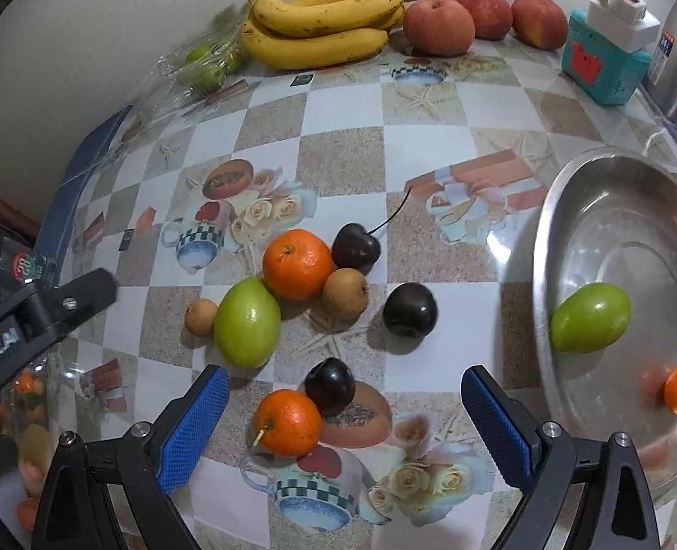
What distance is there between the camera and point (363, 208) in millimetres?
188

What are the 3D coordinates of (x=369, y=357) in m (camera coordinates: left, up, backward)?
(-0.017, -0.046, -0.159)

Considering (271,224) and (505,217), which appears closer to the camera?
(505,217)

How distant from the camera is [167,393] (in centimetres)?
18.2

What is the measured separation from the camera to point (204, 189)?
0.234 meters

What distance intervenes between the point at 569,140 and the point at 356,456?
0.279 m

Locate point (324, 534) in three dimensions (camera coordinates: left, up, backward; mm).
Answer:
(9, -157, -126)

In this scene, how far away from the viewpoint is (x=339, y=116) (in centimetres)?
21.8

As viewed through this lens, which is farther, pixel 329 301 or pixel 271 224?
pixel 271 224

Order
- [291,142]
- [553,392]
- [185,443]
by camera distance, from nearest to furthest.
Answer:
[185,443], [553,392], [291,142]

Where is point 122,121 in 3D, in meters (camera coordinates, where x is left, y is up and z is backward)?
(0.396, 0.287, -0.375)

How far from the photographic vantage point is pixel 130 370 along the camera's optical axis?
0.650ft

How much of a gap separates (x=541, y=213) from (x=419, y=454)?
146 mm

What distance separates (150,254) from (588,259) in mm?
348

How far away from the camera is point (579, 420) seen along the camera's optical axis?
0.362 feet

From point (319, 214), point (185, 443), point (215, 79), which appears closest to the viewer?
point (185, 443)

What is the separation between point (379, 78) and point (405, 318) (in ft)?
0.726

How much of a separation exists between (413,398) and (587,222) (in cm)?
16.5

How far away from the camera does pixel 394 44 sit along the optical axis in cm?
24.9

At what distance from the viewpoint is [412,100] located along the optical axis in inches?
8.16

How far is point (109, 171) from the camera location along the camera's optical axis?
0.309 metres

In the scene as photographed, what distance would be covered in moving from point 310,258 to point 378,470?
0.124 m

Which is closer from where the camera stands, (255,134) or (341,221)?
(341,221)
